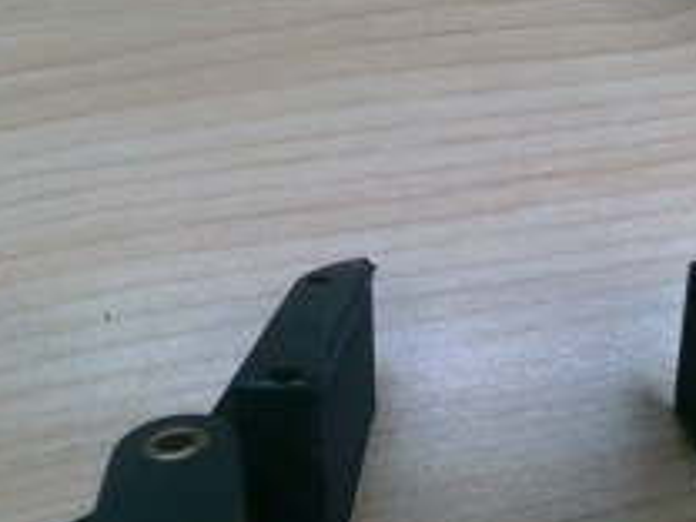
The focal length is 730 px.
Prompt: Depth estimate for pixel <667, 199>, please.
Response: About 4.9 in

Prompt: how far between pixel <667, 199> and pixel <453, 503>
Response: About 2.6 in

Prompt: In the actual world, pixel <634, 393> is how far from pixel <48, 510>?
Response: About 3.4 in

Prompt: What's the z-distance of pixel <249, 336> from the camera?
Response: About 4.7 in

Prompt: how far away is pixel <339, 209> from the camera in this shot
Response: About 5.1 in

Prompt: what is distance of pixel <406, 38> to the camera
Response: About 5.9 in

